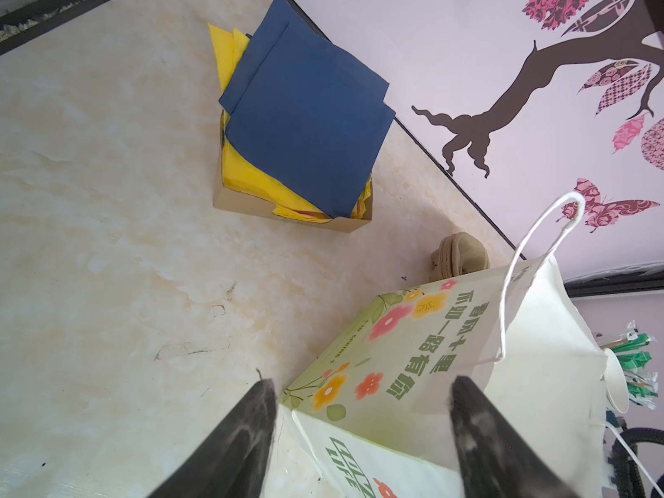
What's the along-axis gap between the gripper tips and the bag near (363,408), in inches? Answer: 3.0 in.
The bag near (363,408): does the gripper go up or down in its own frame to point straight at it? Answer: Down.
